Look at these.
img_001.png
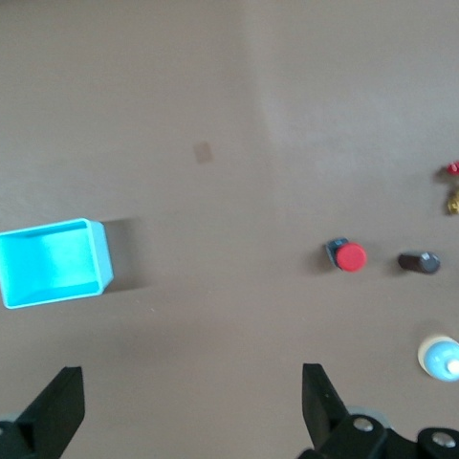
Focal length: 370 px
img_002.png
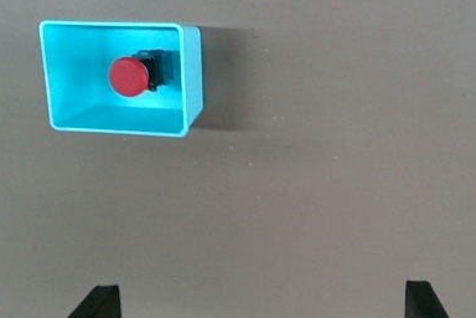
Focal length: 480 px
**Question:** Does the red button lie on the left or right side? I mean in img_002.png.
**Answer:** left

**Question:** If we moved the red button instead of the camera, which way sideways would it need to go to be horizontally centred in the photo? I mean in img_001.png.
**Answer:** left

